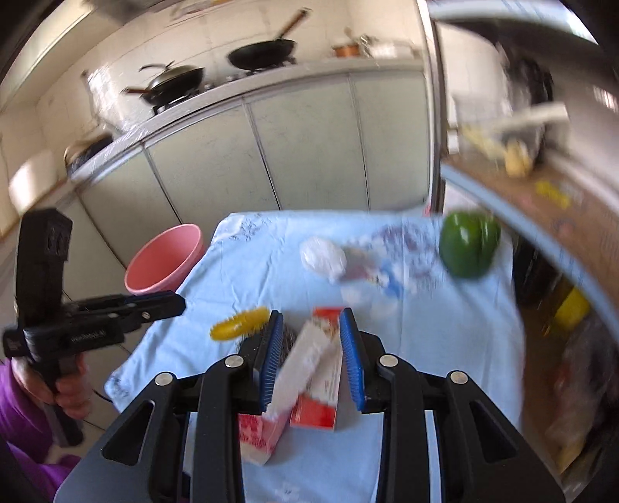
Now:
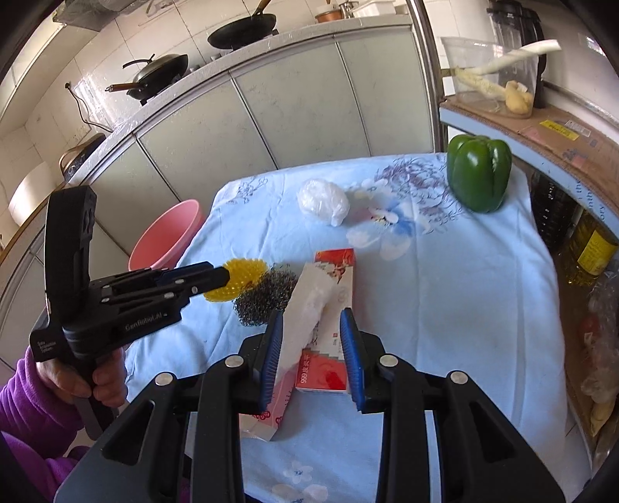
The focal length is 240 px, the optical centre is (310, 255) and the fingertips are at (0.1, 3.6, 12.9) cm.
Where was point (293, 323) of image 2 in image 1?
[292, 371]
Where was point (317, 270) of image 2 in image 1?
[315, 328]
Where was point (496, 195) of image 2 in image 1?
[480, 265]
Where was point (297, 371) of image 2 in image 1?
[291, 411]
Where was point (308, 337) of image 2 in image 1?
[303, 384]
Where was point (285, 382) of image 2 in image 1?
[281, 419]
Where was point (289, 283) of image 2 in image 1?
[289, 336]
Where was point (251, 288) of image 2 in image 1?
[252, 333]
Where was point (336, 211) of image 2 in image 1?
[335, 270]
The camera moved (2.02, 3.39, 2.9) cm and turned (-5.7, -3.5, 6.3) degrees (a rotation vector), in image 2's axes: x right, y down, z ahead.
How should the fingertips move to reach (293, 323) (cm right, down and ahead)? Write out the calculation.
Match in image 1: (292, 371)
Lens distortion: small
With the camera's turn undone = (292, 371) rotated by (5.7, 3.5, -6.3) degrees = (318, 343)
Disparity in x = 318 - 293 = 25 px
Pixels from centre = 318 - 310 = 8 px
Depth = (focal length * move right - pixels from centre * move ahead) / disparity = (240 * 2.02 - 8 * 2.9) / 25 = (484.8 - 23.2) / 25 = 461.6 / 25 = 18.5 cm
Right of the camera: about -1.4 cm
Down from the camera: about 5.4 cm
From the fingertips = (right, down, depth) - fingertips = (-1.4, 5.4, 18.5) - (0.1, 3.6, 12.9) = (-1.5, 1.8, 5.6) cm
Between the fingers? no
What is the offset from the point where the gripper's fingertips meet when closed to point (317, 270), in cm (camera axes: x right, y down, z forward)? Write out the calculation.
Match in image 1: (315, 328)
Lens distortion: too large to triangulate
Depth by eye: about 19.5 cm
Right of the camera = (x - centre x) * depth / focal length = (317 - 310) * 19.5 / 240 = 0.6 cm
Down from the camera = (y - centre y) * depth / focal length = (270 - 255) * 19.5 / 240 = 1.2 cm
From the fingertips = (right, down, depth) - fingertips = (0.6, 1.2, 19.5) - (0.1, 3.6, 12.9) = (0.5, -2.4, 6.6) cm
Between the fingers? no
